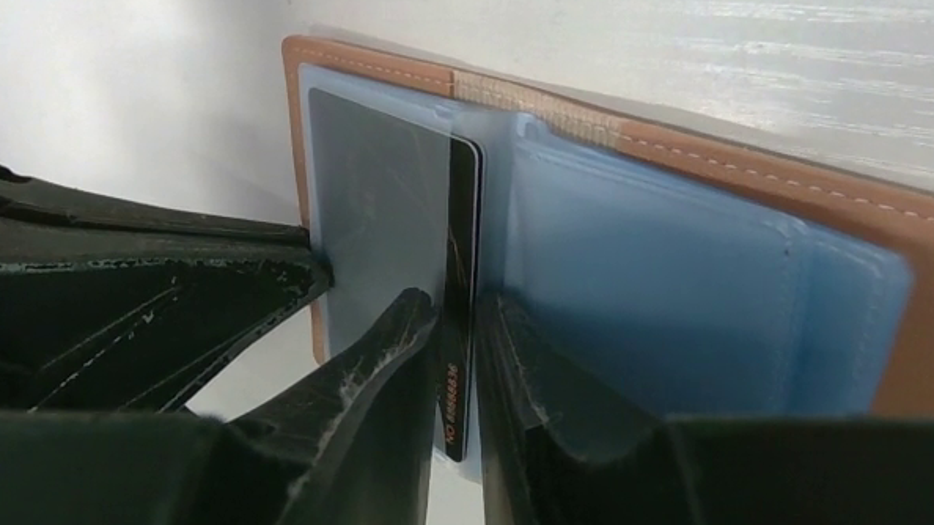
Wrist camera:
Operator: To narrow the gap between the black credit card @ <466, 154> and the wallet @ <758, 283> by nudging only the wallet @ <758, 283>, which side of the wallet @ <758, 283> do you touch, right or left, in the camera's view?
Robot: right
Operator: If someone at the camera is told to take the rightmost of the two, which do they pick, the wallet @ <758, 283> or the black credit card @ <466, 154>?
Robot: the wallet
